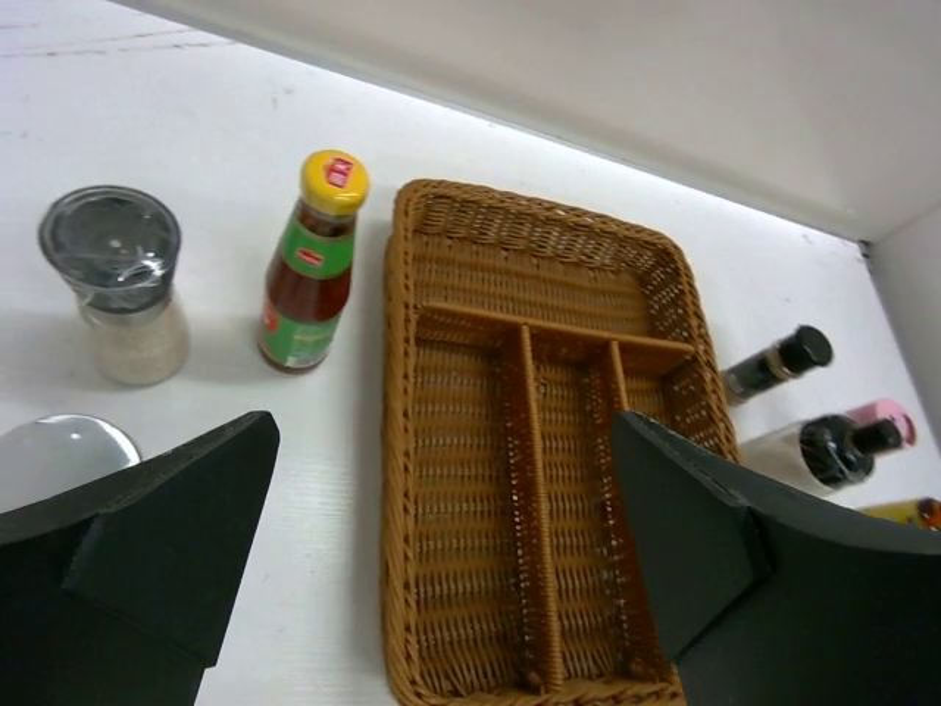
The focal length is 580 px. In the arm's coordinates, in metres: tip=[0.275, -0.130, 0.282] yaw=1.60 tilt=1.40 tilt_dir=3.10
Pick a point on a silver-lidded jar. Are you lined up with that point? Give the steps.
Silver-lidded jar: at (109, 239)
Going straight down, the gripper lands at: (294, 573)
Gap right in the image: about -0.127 m
Gap up in the image: about 0.132 m
Image right, in the arm's axes = (cos(yaw), sin(yaw)) = (cos(1.60), sin(1.60)) = (-0.029, 1.000)
Image up, in the arm's axes = (-sin(yaw), cos(yaw)) = (-1.000, -0.029)
Move = gap right * image right + gap up * image up = -0.127 * (-0.029, 1.000) + 0.132 * (-1.000, -0.029) = (-0.128, -0.131) m
Goal = tip + move = (0.275, -0.130) + (-0.128, -0.131) = (0.147, -0.261) m
Distance to move = sqrt((-0.128)^2 + (-0.131)^2) = 0.183 m
Lined up (within 0.02 m)? 0.183 >= 0.02, so no
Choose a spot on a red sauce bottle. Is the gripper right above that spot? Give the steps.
Red sauce bottle: at (312, 264)
Going straight down, the gripper lands at: (294, 573)
Gap right in the image: about -0.029 m (measured parallel to the ground, though from here the point appears right of the landing spot)
Gap up in the image: about 0.139 m
Image right, in the arm's axes = (cos(yaw), sin(yaw)) = (cos(1.60), sin(1.60)) = (-0.029, 1.000)
Image up, in the arm's axes = (-sin(yaw), cos(yaw)) = (-1.000, -0.029)
Move = gap right * image right + gap up * image up = -0.029 * (-0.029, 1.000) + 0.139 * (-1.000, -0.029) = (-0.138, -0.033) m
Goal = tip + move = (0.275, -0.130) + (-0.138, -0.033) = (0.137, -0.163) m
Distance to move = sqrt((-0.138)^2 + (-0.033)^2) = 0.142 m
Lined up (within 0.02 m)? 0.142 >= 0.02, so no
